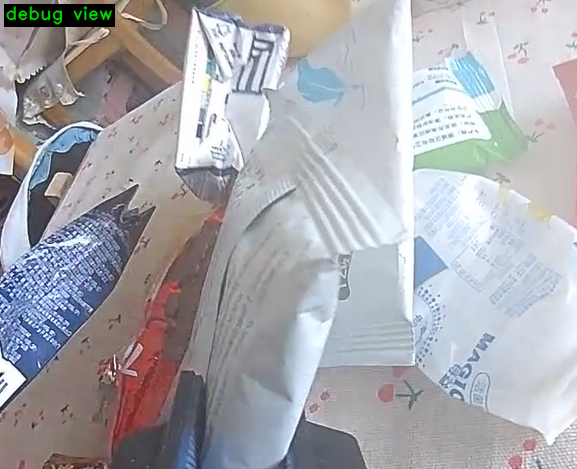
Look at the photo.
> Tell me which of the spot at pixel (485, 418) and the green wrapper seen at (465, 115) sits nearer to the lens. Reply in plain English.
The spot at pixel (485, 418), it seems.
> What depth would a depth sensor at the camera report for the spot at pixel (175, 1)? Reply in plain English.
Somewhere near 153.4 cm.
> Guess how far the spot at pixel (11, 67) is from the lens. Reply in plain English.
I'd estimate 120.9 cm.
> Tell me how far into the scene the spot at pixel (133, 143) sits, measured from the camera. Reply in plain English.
Roughly 45.7 cm from the viewpoint.
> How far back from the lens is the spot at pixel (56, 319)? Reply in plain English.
18.5 cm or so.
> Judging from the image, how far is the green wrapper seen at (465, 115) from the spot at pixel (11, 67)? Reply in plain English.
About 134.3 cm.
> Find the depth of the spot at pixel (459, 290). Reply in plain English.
I'd estimate 15.1 cm.
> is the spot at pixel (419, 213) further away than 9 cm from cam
yes
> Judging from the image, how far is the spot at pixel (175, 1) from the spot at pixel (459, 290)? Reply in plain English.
That's roughly 162.5 cm.
